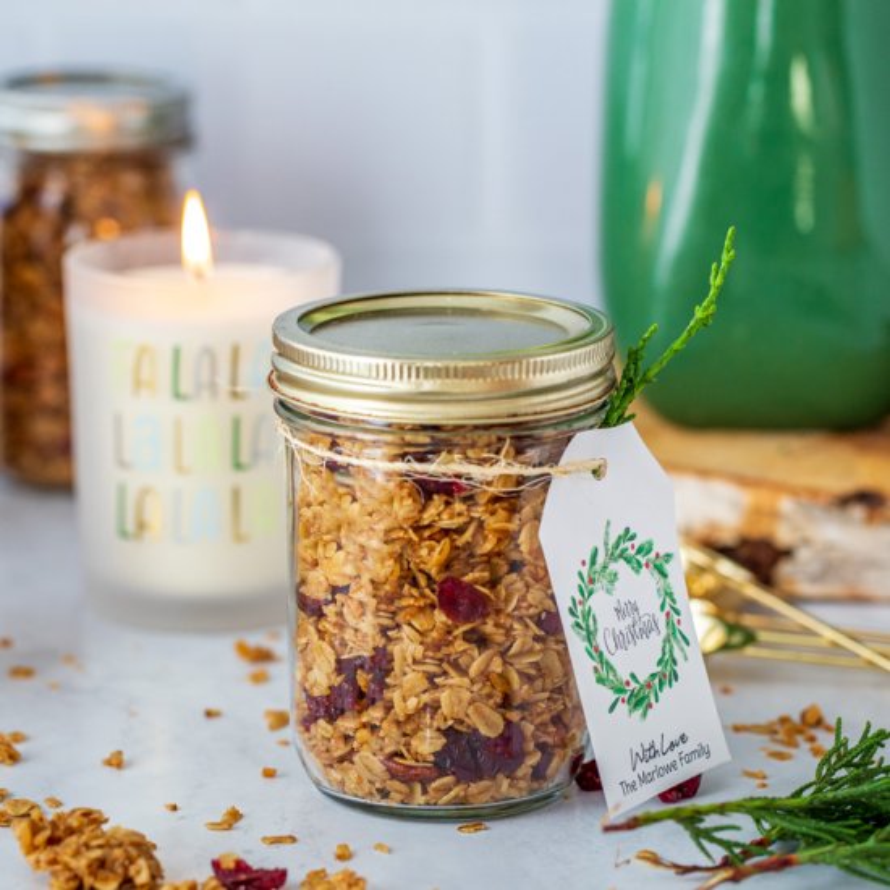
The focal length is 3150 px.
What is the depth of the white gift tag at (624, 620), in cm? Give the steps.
Opposite edges: (584, 430), (673, 785)
Physical size ≈ 9.0 cm
Size in the image = √((673 − 584)² + (785 − 430)²) = 366 px
Distance = focal length × physical size ÷ size in the image = 3150 × 9.0 ÷ 366 = 77.5 cm
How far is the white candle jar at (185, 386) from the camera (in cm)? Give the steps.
Opposite edges: (193, 194), (119, 619)
Physical size ≈ 12.3 cm
Size in the image = √((193 − 119)² + (619 − 194)²) = 431 px
Distance = focal length × physical size ÷ size in the image = 3150 × 12.3 ÷ 431 = 89.9 cm
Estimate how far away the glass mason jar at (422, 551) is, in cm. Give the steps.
Opposite edges: (442, 290), (442, 816)
Physical size ≈ 12.7 cm
Size in the image = 816 − 290 = 526 px
Distance = focal length × physical size ÷ size in the image = 3150 × 12.7 ÷ 526 = 76.1 cm
